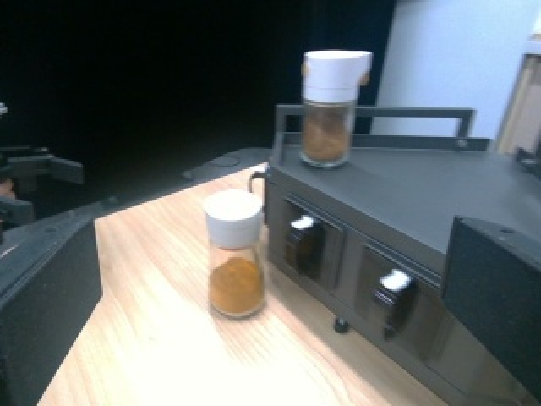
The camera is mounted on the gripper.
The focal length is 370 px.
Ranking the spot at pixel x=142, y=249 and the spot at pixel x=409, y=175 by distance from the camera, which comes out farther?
spot at pixel x=142, y=249
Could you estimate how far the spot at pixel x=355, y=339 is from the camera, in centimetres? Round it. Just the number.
43
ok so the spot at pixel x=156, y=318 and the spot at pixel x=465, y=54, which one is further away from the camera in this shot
spot at pixel x=465, y=54
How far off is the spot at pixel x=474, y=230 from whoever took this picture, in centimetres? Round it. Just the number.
9
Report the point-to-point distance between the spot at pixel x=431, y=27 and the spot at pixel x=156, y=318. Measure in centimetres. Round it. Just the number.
176
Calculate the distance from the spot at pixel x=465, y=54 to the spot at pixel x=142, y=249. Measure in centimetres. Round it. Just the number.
160
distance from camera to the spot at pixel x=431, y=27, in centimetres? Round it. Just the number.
168
